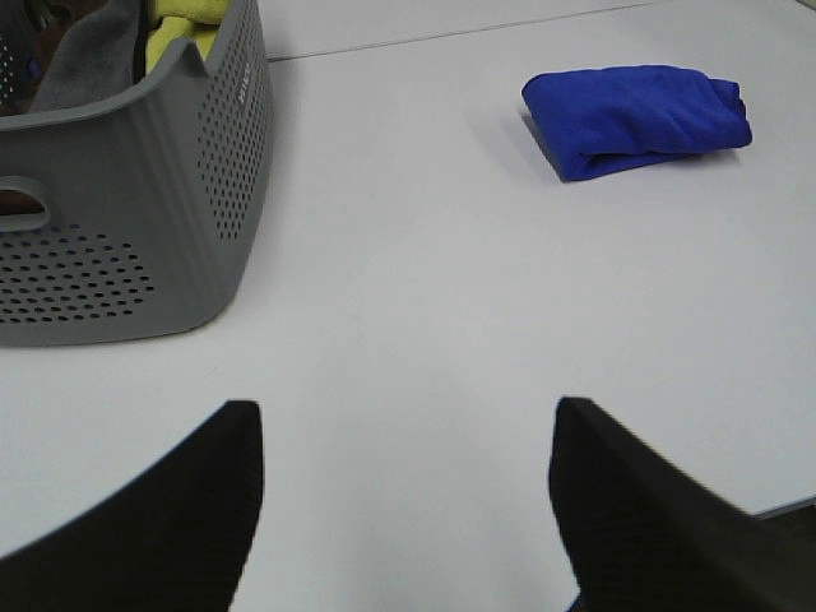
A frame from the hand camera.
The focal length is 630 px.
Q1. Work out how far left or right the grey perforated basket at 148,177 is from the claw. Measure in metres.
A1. The sideways correction needed to align the end effector with the grey perforated basket at 148,177 is 0.134 metres to the left.

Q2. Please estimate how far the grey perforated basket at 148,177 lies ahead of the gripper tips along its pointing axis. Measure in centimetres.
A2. The approach depth from the fingertips to the grey perforated basket at 148,177 is about 23.6 centimetres.

